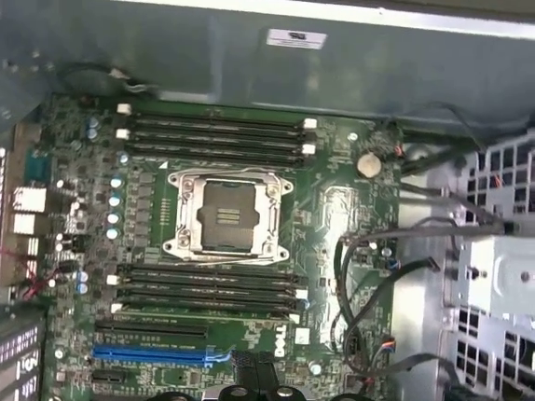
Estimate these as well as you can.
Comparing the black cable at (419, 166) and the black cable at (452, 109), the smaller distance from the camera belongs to the black cable at (452, 109).
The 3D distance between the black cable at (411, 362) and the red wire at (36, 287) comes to 0.309 meters.
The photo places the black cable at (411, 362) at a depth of 0.293 meters.
